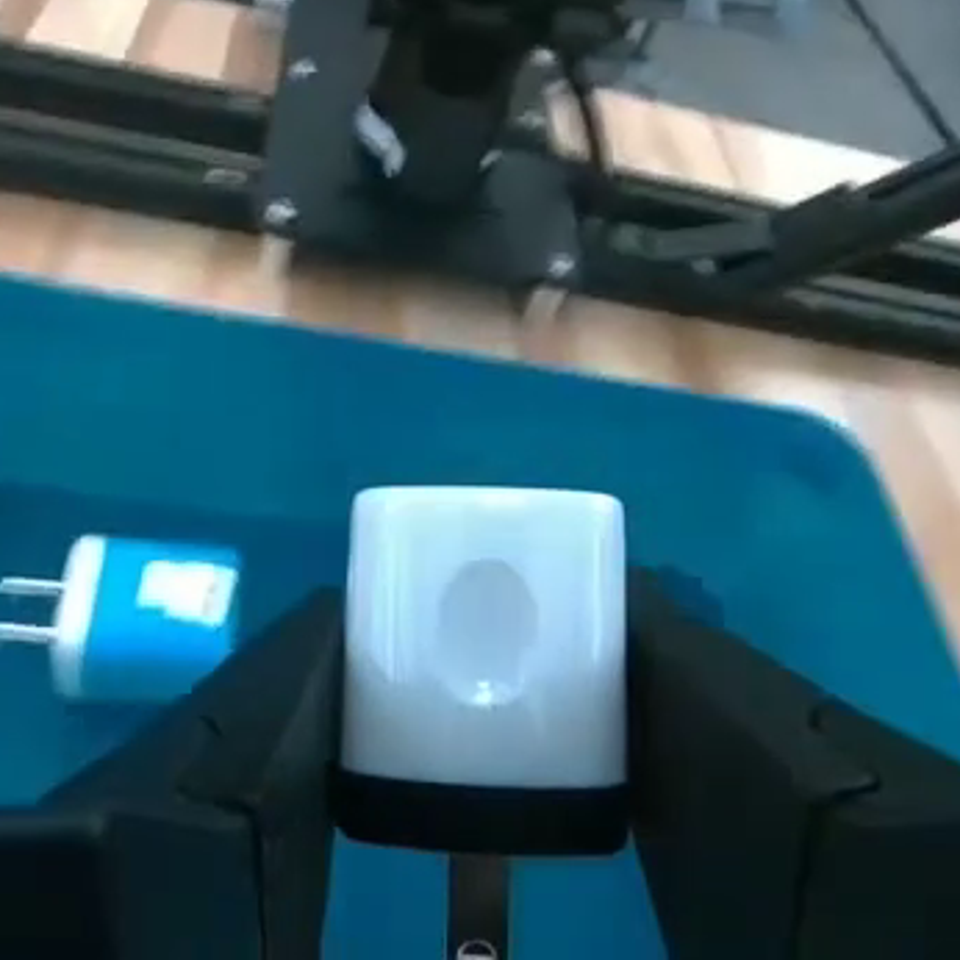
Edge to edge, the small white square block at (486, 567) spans 2.8cm.
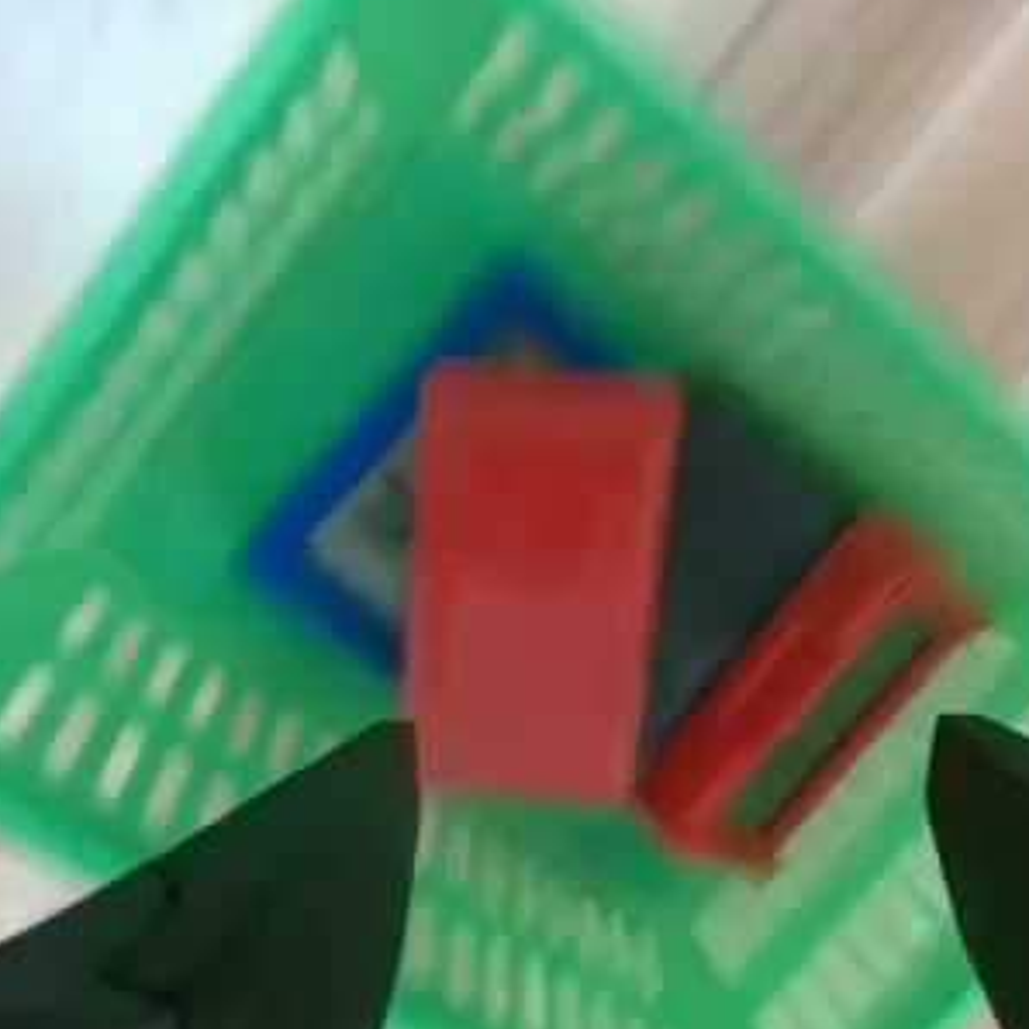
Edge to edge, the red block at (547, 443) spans 3.6cm.
